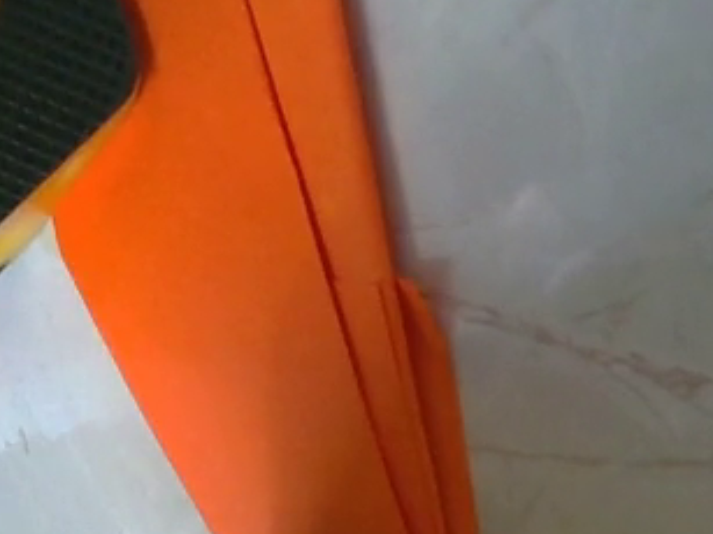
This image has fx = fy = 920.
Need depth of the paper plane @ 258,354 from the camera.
7.9 cm.
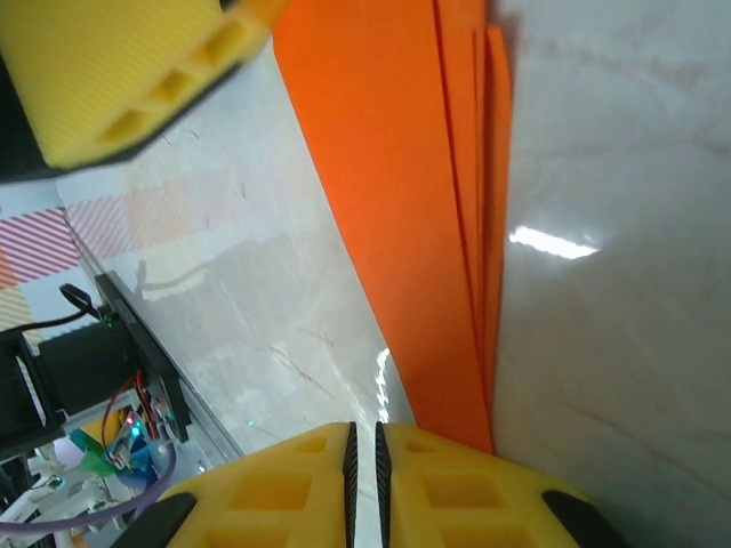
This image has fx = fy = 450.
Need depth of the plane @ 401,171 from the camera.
6.8 cm.
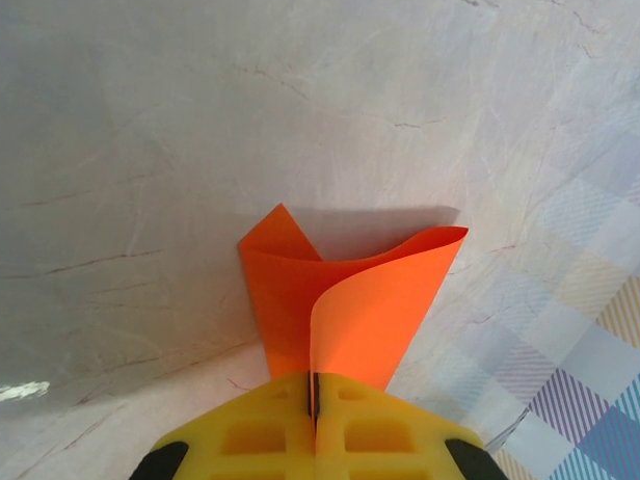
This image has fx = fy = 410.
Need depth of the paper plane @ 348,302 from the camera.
10.7 cm.
